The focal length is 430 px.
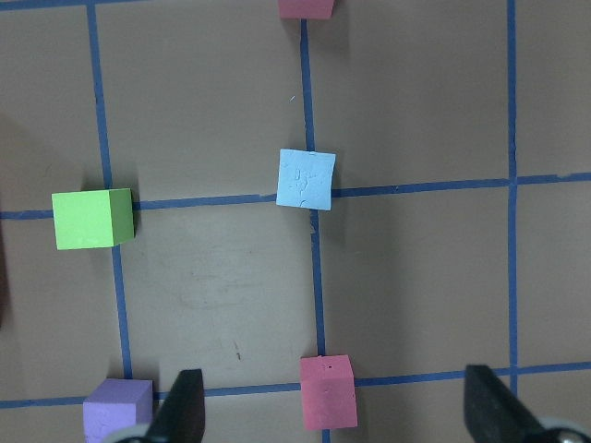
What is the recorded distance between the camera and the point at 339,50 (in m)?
0.498

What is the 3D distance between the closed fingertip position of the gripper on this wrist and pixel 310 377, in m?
0.346

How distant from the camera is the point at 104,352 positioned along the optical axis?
0.530 m

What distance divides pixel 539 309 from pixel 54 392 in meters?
0.616

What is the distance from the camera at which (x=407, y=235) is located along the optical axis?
0.520 metres

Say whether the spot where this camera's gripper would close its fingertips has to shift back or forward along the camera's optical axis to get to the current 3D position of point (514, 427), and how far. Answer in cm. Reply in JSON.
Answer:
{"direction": "back", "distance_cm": 5.0}

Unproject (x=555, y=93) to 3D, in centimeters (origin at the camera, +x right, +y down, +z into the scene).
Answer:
(30.5, -15.4, 50.6)

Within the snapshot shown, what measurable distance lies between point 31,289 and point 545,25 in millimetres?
689

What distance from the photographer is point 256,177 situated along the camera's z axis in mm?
511

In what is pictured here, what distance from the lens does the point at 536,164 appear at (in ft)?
1.686

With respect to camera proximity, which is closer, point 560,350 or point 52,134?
point 52,134

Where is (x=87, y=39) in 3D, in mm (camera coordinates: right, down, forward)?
(-243, -213, 493)

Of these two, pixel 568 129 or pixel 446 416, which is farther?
pixel 446 416

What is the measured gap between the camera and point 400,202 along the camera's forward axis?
0.516 m

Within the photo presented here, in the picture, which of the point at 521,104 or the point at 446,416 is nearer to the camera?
the point at 521,104

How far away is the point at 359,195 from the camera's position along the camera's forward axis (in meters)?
0.515

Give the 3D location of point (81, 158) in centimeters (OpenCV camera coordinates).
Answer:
(-25.6, -7.7, 50.6)

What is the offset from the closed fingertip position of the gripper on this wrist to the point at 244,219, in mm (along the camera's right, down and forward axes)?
(-77, -62, 356)

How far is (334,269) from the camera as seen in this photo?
0.524 m

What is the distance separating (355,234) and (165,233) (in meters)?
0.230

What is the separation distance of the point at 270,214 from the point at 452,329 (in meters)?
0.268

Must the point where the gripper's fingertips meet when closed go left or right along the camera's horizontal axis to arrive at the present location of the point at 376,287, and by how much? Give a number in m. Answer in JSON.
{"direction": "right", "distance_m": 0.084}

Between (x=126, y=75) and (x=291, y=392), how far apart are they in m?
0.432

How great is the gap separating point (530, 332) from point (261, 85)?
1.472ft

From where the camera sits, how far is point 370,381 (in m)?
0.539
